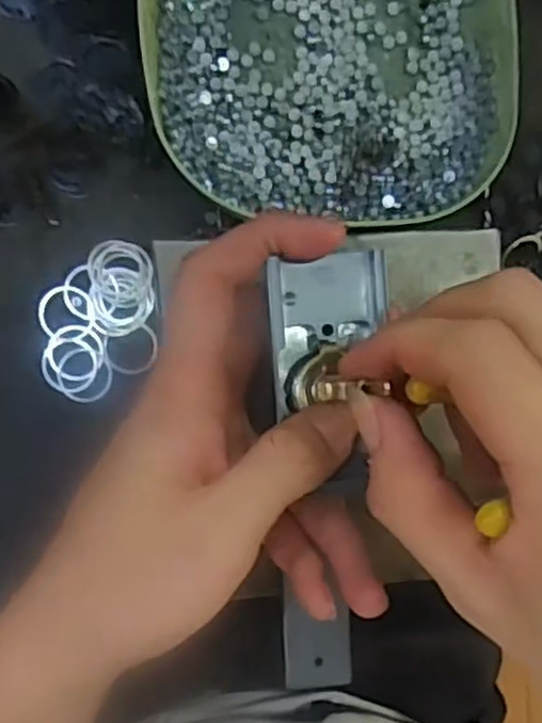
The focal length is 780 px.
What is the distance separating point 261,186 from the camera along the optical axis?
0.338m

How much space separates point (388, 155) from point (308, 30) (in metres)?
0.062

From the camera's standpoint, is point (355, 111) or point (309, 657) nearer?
point (309, 657)

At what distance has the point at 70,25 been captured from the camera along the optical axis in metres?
0.332

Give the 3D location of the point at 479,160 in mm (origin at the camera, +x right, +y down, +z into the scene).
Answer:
(89, -84, 346)

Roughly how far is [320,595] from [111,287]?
0.518 feet

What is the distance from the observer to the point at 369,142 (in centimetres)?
34.9

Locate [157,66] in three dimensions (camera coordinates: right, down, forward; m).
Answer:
(-0.045, -0.115, 0.322)

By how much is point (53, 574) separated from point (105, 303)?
0.422 feet

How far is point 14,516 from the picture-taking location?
334mm

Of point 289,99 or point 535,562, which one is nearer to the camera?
point 535,562

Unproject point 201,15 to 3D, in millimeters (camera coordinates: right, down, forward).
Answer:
(-29, -142, 340)

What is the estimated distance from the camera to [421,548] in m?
0.217

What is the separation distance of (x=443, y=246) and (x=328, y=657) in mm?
179

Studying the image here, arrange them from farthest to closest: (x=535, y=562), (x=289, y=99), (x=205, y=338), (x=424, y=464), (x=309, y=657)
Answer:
(x=289, y=99)
(x=309, y=657)
(x=205, y=338)
(x=424, y=464)
(x=535, y=562)

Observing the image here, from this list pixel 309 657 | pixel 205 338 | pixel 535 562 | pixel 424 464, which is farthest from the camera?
pixel 309 657

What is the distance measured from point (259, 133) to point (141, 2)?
0.067 m

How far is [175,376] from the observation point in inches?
9.68

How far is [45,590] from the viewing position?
0.245 metres

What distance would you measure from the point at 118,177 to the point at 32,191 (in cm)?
3.6

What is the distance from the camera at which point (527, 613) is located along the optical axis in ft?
0.663

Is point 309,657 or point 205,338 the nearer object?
point 205,338

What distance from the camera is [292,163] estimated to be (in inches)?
13.48
